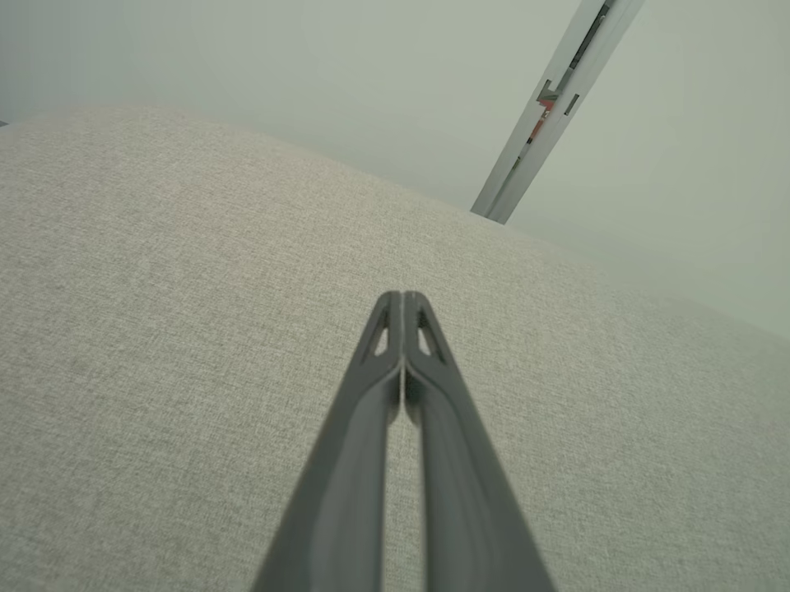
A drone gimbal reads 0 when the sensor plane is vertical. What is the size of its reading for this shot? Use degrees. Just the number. 41
